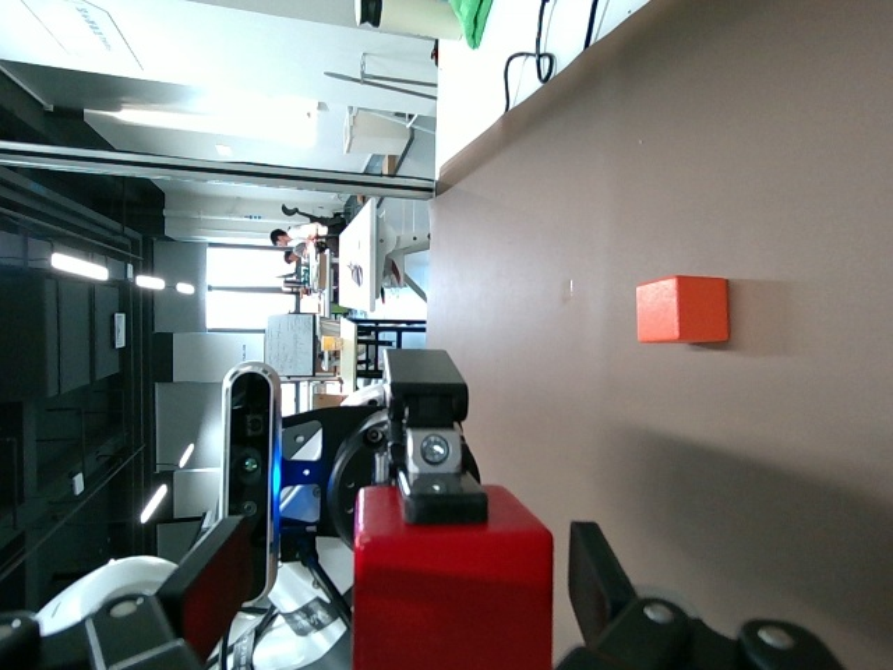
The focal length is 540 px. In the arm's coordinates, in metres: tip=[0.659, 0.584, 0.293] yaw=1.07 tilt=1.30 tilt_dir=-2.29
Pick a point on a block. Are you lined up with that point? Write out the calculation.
Block: at (454, 585)
Going straight down, the gripper lands at: (414, 533)
Offset right in the picture ≈ 0.013 m
Offset up in the picture ≈ -0.013 m
Picture right, in the arm's axes = (cos(yaw), sin(yaw)) = (cos(1.07), sin(1.07)) = (0.480, 0.877)
Picture up, in the arm's axes = (-sin(yaw), cos(yaw)) = (-0.877, 0.480)
Move = offset right × picture right + offset up × picture up = 0.013 × (0.480, 0.877) + (-0.013) × (-0.877, 0.480) = (0.018, 0.005) m
New position = tip + move = (0.659, 0.584) + (0.018, 0.005) = (0.677, 0.589) m
Distance to move = √(0.018² + 0.005²) = 0.019 m
Lined up (within 0.02 m)? 0.019 < 0.02, so yes
